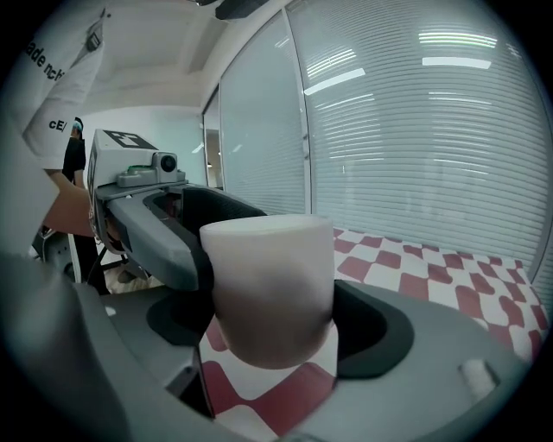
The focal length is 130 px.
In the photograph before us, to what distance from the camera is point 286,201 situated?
0.853m

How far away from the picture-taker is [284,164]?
784mm

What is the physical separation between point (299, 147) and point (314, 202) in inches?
12.45

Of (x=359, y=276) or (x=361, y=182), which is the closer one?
(x=359, y=276)

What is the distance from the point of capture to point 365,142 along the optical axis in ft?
1.355

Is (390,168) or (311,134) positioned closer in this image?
(390,168)

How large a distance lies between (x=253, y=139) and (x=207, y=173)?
2003mm

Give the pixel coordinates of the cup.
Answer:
[270,288]

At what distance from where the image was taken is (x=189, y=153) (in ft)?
7.234

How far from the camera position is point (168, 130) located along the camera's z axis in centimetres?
183.4

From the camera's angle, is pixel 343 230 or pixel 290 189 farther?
pixel 290 189

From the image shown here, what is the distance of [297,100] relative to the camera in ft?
1.869

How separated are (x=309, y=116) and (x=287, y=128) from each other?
0.188m

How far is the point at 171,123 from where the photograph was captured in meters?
1.822

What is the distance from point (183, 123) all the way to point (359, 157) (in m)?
3.145

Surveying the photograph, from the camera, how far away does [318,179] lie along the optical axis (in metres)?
0.616

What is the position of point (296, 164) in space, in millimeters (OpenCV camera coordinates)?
(123, -310, 711)

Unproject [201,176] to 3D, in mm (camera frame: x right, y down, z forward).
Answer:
(-1529, -880, 2456)
